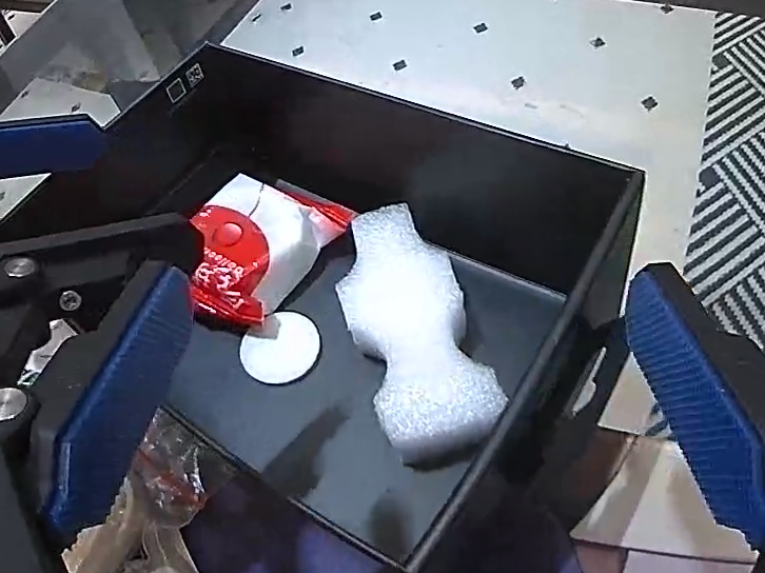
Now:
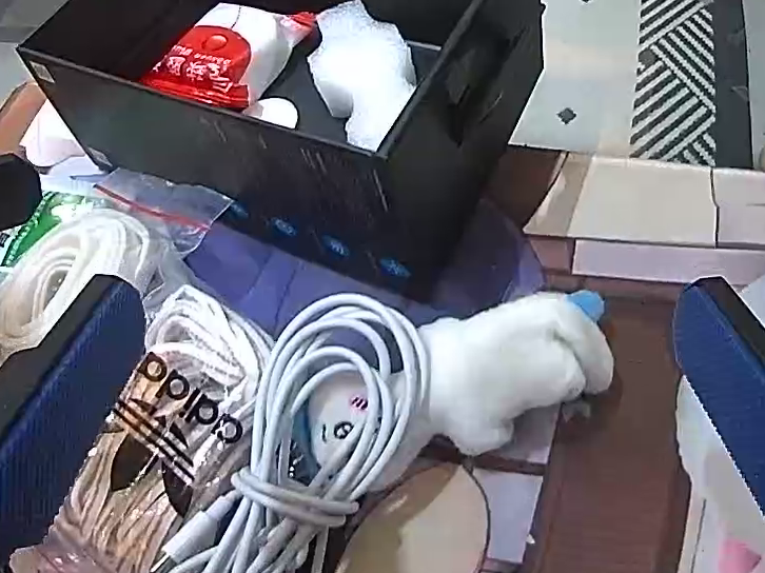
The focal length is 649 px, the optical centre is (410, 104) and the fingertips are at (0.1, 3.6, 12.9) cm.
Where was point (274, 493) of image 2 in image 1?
out of view
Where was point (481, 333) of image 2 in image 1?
out of view
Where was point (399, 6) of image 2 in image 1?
[455, 215]
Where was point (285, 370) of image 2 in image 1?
out of view
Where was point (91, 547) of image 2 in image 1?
out of view
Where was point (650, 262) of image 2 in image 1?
out of view
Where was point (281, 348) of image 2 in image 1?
out of view
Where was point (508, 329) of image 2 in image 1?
out of view
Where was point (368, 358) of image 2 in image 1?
out of view
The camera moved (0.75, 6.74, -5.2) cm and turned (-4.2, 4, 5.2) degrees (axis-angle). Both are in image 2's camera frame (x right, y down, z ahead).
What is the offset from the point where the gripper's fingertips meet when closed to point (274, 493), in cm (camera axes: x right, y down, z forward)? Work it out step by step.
Match in image 1: out of view, so can't triangulate
Estimated depth ≈ 13.6 cm
Right of the camera ≈ -3.4 cm
Down from the camera ≈ 9.5 cm
Offset = (right, down, depth) - fingertips = (-3.4, 9.5, 13.6) - (0.1, 3.6, 12.9) = (-3.5, 5.9, 0.7) cm
Between the fingers? no
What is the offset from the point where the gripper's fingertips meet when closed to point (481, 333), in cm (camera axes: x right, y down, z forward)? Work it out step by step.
Match in image 1: out of view, so can't triangulate
Estimated depth ≈ 15.7 cm
Right of the camera ≈ 1.8 cm
Down from the camera ≈ 5.8 cm
Offset = (right, down, depth) - fingertips = (1.8, 5.8, 15.7) - (0.1, 3.6, 12.9) = (1.7, 2.2, 2.8) cm
Between the fingers? no
